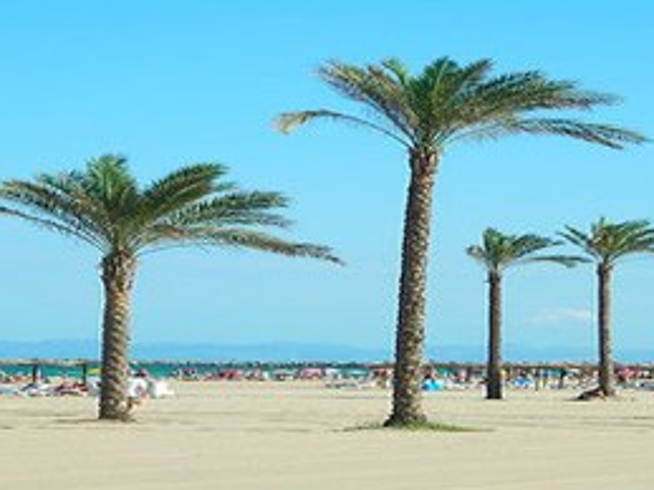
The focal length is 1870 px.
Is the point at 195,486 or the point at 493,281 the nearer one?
the point at 195,486

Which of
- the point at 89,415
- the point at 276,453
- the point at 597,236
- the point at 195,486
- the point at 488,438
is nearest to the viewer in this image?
the point at 195,486

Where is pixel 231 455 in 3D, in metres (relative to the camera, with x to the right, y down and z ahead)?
(-1.09, 2.41, 21.53)

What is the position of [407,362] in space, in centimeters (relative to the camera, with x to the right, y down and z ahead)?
(131, 191, 3038)

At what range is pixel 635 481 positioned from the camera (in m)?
17.0

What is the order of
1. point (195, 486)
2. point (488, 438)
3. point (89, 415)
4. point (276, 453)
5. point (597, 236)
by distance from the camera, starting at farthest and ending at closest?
1. point (597, 236)
2. point (89, 415)
3. point (488, 438)
4. point (276, 453)
5. point (195, 486)

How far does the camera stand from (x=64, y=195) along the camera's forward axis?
33.2 meters

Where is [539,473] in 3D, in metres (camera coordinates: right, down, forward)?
(2.07, 2.23, 18.22)

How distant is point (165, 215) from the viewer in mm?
33768

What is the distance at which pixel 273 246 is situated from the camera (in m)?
33.9

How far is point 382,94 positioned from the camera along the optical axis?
97.6ft

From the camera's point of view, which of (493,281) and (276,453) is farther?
(493,281)

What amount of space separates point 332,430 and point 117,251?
6084 mm

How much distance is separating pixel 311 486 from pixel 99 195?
17.9m

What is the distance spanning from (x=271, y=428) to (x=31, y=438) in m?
6.32

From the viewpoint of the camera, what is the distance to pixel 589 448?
23931 millimetres

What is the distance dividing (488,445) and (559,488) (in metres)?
8.46

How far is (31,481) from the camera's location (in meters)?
16.8

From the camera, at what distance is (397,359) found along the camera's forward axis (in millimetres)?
30524

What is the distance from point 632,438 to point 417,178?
5.75 metres

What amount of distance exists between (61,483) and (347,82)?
46.9ft

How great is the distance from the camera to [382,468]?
19.1m

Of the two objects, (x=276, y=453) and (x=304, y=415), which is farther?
(x=304, y=415)
